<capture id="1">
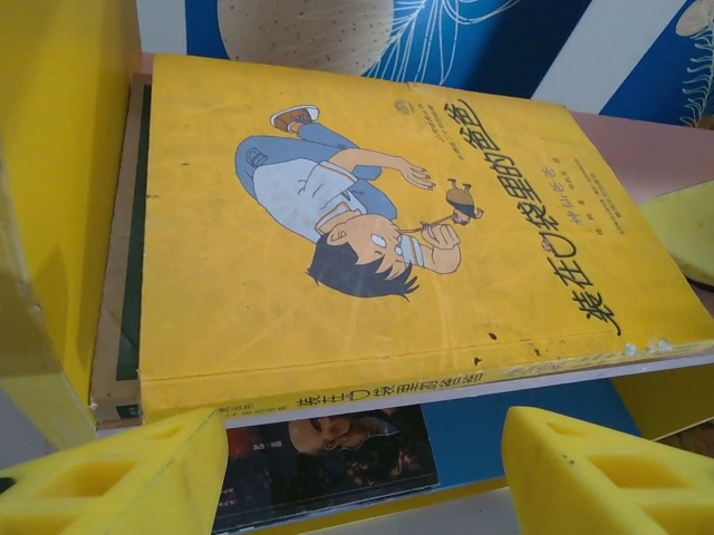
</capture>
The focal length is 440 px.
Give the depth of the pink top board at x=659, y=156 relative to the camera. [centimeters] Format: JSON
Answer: {"answer_cm": 31.6}
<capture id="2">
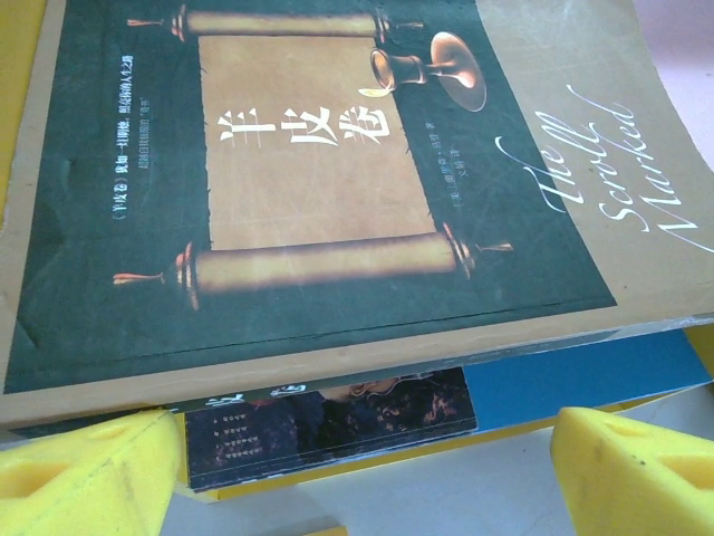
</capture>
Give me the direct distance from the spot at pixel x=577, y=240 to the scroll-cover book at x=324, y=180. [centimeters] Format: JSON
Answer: {"answer_cm": 7.4}
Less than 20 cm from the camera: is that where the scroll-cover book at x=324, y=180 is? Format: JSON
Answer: {"answer": true}
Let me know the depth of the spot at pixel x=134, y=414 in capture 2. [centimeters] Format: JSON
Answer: {"answer_cm": 8.9}
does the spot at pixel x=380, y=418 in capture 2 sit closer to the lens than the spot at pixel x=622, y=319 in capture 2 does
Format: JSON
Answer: {"answer": false}
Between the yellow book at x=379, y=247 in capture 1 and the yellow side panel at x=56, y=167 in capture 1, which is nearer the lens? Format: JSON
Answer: {"answer": "yellow side panel"}
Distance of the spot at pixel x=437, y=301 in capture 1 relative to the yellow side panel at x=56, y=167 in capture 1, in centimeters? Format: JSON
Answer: {"answer_cm": 10.8}
